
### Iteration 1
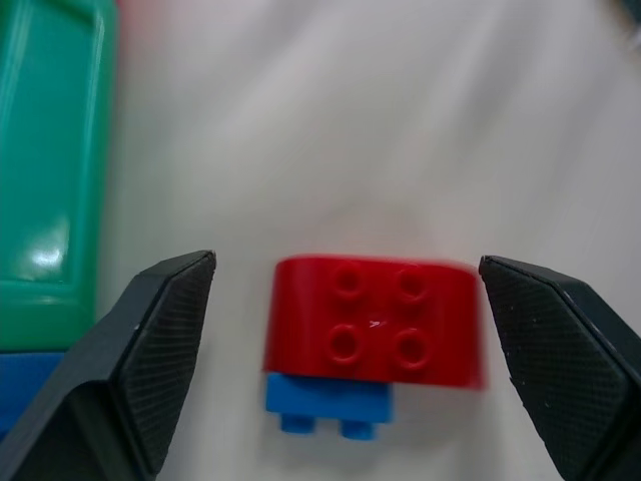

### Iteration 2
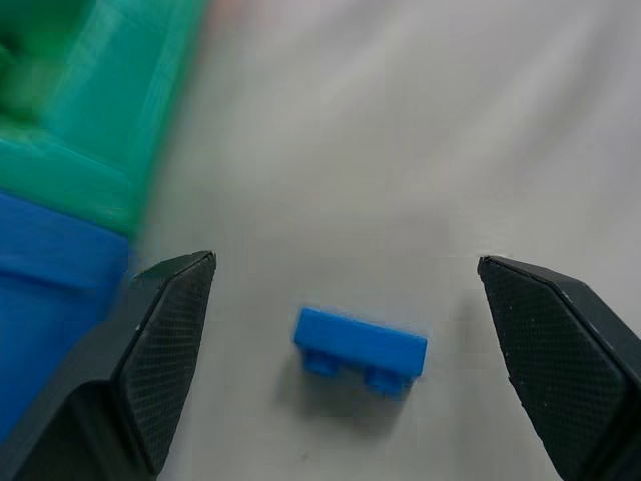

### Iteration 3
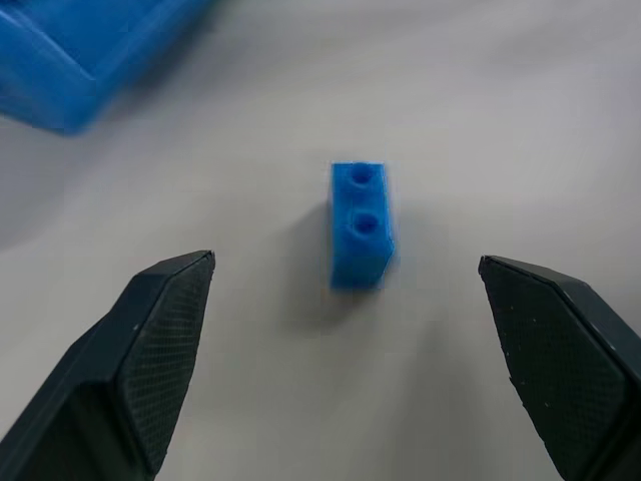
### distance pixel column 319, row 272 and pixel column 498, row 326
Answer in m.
0.05

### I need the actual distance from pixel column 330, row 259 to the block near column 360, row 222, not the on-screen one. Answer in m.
0.02

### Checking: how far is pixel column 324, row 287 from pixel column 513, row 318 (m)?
0.05

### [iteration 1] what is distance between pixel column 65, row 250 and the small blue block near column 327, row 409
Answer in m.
0.08

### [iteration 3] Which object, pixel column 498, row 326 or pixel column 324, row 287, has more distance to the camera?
pixel column 324, row 287

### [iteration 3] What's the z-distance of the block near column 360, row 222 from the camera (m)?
0.10

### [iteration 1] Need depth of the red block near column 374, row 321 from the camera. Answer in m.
0.10

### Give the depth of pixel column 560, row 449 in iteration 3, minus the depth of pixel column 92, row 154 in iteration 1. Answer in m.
-0.04

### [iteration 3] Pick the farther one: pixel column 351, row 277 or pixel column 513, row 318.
pixel column 351, row 277

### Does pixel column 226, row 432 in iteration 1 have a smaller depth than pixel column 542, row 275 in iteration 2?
No

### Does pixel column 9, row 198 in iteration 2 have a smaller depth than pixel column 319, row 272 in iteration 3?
Yes

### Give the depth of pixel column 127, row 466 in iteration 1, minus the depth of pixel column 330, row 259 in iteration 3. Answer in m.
-0.06

